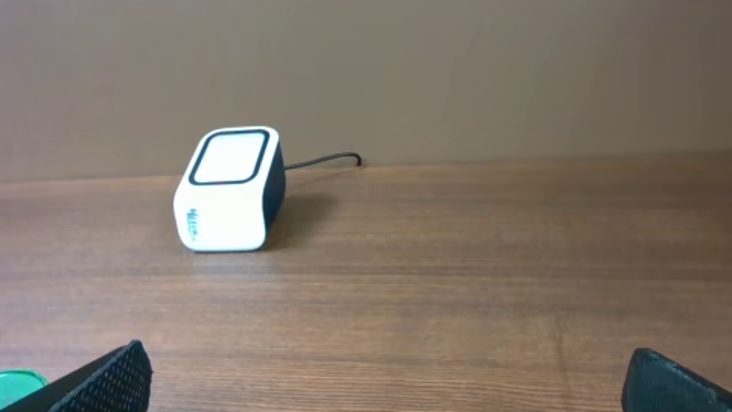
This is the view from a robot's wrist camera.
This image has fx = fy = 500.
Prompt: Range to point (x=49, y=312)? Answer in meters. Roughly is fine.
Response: 0.44 m

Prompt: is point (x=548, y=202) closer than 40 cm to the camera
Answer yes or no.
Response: no

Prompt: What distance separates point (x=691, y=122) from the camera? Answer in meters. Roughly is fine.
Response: 0.56 m

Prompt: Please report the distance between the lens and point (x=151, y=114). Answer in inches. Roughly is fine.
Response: 26 in

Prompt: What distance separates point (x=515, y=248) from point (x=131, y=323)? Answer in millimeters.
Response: 333 mm

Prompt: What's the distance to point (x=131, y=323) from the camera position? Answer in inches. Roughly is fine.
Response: 16 in

